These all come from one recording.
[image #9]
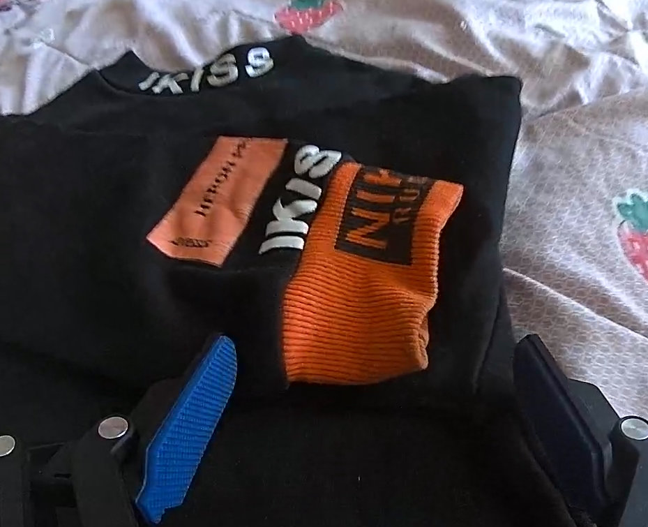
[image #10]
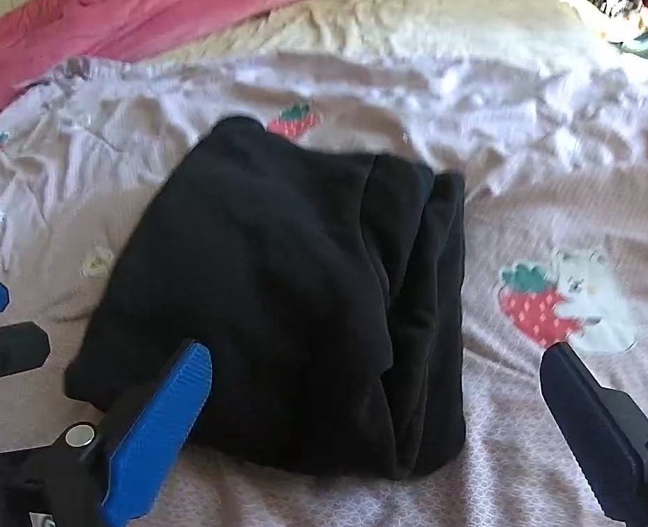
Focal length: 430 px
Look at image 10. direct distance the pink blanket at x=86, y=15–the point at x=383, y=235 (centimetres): 92.3
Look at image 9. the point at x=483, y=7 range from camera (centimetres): 24.6
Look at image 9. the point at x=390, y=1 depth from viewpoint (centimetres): 27.5
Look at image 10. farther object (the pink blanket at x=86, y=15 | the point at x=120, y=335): pink blanket at x=86, y=15
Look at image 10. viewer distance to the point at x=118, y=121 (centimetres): 46.6
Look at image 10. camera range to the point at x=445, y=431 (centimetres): 17.5
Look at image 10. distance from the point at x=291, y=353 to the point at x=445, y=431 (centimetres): 7.6
